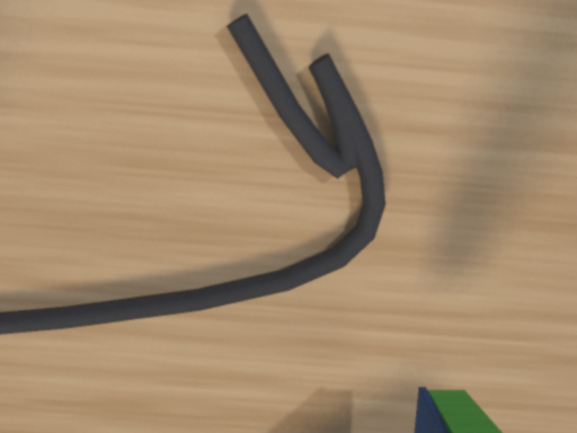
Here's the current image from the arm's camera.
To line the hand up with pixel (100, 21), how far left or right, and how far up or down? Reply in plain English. Getting the TCP in line with pixel (100, 21) takes 0.009 metres to the left and 0.070 metres up.
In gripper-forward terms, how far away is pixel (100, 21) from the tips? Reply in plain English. Depth-wise, along the approach, pixel (100, 21) lies in front of the fingers by 0.021 metres.
